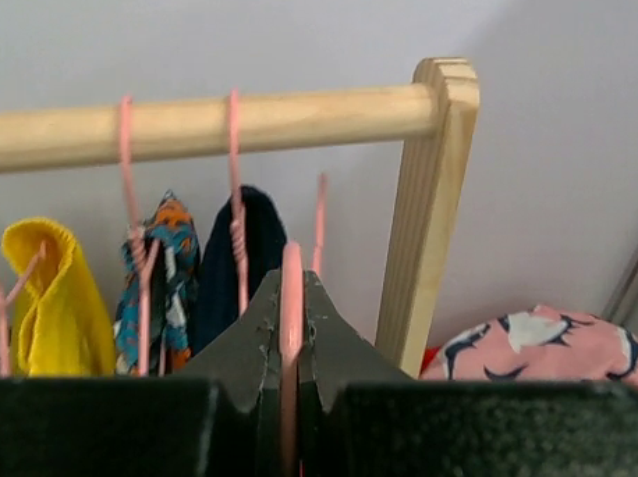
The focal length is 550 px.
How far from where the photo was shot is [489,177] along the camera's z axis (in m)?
0.686

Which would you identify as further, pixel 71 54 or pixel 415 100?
pixel 71 54

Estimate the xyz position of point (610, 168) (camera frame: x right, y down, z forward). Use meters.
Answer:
(0.388, -0.093, 0.728)

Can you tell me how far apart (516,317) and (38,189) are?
639mm

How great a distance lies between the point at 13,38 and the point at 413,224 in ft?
1.256

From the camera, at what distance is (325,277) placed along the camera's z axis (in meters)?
0.729

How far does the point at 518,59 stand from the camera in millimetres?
590

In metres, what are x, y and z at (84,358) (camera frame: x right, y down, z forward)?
(-0.181, 0.092, 0.415)

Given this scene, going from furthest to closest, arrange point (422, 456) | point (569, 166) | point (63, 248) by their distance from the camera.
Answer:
point (569, 166)
point (63, 248)
point (422, 456)

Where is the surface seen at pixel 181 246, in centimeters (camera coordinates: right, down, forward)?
(-10.0, 0.5, 39.3)

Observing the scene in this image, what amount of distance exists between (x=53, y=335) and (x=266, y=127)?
238 millimetres

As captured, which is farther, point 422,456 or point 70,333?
point 70,333

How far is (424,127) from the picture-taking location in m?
0.268

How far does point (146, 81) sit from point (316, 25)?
0.561 ft

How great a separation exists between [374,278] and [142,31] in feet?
1.428

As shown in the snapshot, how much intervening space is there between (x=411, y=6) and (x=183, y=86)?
23.6 centimetres

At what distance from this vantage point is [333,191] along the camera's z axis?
643 millimetres

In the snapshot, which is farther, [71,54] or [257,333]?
[71,54]

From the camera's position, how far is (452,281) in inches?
31.28

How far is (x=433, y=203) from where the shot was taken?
11.42 inches

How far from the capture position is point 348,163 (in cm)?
62.3

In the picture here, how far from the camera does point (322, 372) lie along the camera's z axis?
80 mm

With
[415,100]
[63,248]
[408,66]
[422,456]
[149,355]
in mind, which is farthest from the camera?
[408,66]
